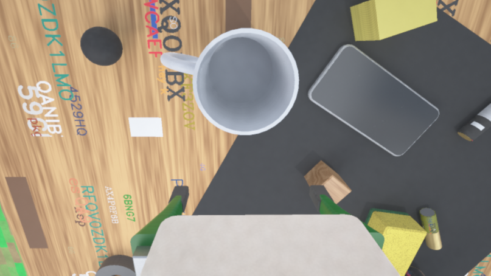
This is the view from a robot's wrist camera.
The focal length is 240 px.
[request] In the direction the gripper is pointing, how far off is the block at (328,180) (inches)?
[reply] 5.0 in.
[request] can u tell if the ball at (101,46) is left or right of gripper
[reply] Left.
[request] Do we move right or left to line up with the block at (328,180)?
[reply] Right.
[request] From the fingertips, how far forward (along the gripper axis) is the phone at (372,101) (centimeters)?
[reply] 16.0 cm.
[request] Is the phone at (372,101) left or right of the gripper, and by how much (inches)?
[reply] 6.3 in to the right.
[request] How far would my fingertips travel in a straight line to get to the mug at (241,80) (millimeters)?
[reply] 170 mm.
